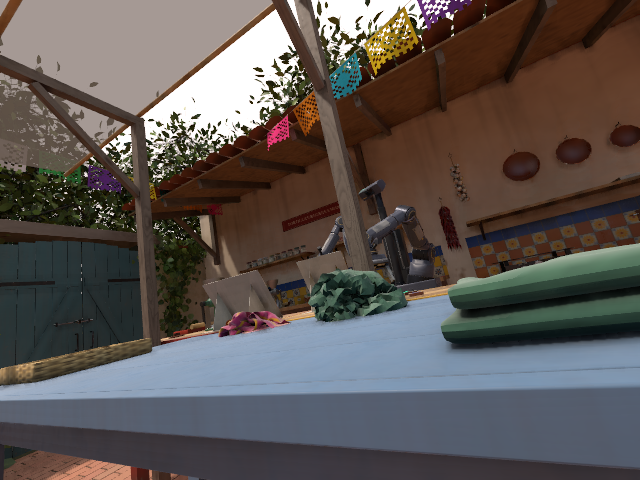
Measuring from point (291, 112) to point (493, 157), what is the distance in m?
2.11

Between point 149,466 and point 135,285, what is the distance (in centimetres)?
409.1

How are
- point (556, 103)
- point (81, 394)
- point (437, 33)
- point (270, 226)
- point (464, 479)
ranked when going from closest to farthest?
1. point (464, 479)
2. point (81, 394)
3. point (437, 33)
4. point (556, 103)
5. point (270, 226)

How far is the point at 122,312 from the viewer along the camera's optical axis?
3.53 m

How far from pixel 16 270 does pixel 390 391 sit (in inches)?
160.89

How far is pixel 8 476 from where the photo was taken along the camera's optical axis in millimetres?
2209

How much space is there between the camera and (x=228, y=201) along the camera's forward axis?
4.31 m

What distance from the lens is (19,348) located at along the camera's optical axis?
105.86 inches

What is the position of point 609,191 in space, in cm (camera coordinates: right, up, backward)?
(253.6, 42.5, -243.9)

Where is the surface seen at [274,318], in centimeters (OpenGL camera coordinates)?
(-15.7, -27.1, -96.1)

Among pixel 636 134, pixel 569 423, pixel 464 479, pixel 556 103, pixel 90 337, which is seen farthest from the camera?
pixel 90 337

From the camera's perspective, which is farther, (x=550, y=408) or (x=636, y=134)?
(x=636, y=134)

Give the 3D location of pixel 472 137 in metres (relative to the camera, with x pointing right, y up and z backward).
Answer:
(1.642, 1.104, -2.997)

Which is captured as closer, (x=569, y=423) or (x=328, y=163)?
(x=569, y=423)

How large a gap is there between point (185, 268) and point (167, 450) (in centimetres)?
453.0

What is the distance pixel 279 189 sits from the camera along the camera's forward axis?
419.6 centimetres

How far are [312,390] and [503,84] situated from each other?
373.8 centimetres

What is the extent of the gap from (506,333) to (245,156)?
2941 millimetres

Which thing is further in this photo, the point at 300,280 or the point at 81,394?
the point at 300,280

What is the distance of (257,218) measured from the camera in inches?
171.44

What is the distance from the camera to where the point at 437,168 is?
10.304 ft

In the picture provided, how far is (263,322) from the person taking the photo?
3.011 ft

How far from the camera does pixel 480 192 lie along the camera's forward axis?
2915mm
